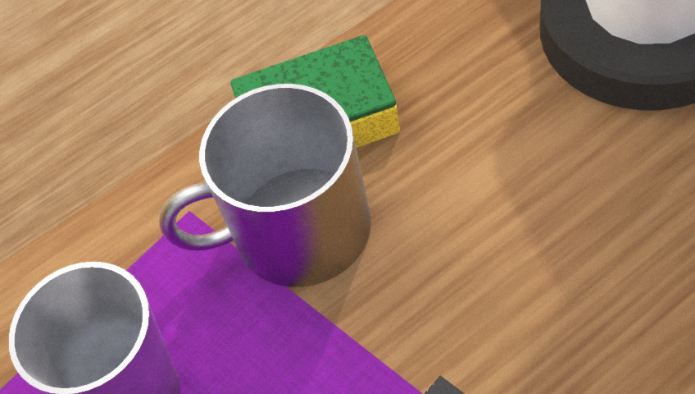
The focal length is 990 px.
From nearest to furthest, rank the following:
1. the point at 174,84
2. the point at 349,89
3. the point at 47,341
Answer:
the point at 47,341
the point at 349,89
the point at 174,84

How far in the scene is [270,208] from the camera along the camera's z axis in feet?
1.78

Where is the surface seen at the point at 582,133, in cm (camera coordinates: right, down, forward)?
(15.4, -4.2, 65.2)

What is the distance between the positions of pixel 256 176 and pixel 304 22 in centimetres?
61.2

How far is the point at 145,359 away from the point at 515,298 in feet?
0.73

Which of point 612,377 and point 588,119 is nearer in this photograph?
point 612,377

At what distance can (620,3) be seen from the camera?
621mm

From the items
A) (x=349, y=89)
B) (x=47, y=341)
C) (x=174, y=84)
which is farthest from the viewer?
(x=174, y=84)

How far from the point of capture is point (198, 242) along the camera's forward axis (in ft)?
2.00

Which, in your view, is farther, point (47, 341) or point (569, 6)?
point (569, 6)

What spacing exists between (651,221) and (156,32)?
645 millimetres

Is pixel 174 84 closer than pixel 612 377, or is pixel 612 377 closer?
pixel 612 377

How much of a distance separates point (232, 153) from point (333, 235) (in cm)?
8.5

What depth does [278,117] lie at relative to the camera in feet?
2.01

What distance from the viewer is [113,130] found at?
3.740 ft

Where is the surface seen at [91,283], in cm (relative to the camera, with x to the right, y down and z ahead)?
(-14.0, 4.7, 54.0)

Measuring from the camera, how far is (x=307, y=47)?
1.26m

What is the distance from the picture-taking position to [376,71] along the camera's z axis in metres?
0.66

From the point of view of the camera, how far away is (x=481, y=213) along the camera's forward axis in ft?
2.07

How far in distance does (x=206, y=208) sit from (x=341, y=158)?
0.10m

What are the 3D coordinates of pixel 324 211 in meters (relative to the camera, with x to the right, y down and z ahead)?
(-0.013, 0.008, 0.557)

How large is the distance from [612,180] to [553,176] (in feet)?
0.12

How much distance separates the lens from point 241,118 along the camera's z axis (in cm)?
59.8
